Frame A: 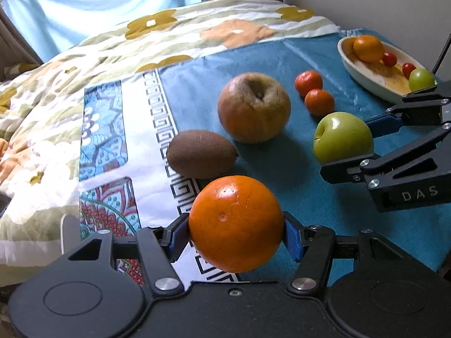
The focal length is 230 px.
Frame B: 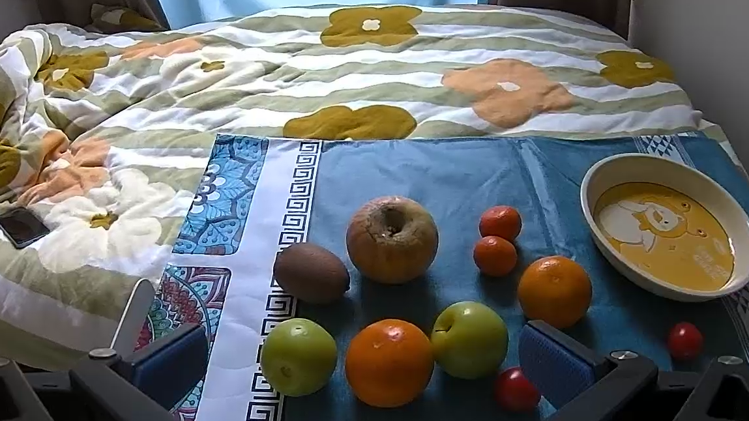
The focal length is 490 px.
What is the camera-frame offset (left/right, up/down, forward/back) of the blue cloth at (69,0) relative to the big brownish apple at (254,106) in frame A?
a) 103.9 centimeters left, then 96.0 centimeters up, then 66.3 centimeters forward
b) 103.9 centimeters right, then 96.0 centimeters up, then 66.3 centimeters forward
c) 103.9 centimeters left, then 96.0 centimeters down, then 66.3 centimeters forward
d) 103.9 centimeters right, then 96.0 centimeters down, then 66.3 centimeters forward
a
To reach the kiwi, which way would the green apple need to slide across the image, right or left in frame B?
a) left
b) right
a
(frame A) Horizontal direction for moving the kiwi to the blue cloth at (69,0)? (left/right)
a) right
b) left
b
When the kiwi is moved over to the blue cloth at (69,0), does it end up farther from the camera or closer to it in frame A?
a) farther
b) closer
a
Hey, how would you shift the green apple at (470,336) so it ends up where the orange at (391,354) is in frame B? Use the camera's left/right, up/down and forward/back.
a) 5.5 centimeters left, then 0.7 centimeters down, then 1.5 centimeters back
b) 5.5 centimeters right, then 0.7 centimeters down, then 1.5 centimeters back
a
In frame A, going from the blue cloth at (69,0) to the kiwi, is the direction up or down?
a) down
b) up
a
